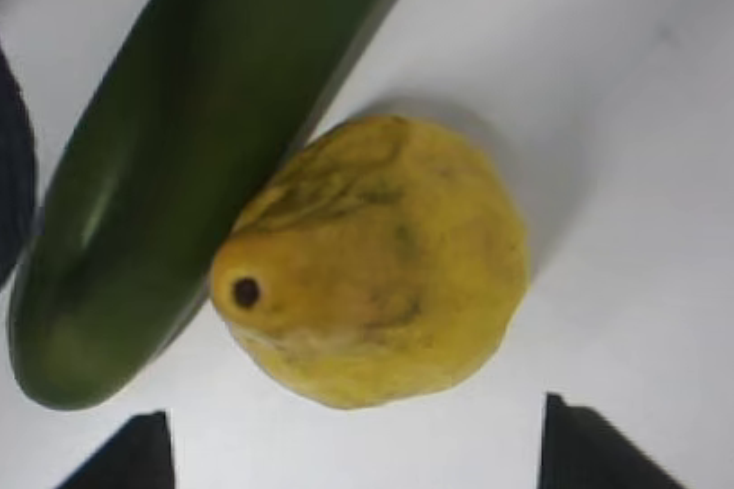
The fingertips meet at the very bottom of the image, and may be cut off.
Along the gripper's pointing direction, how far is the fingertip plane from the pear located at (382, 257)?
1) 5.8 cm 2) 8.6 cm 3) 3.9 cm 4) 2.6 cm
1
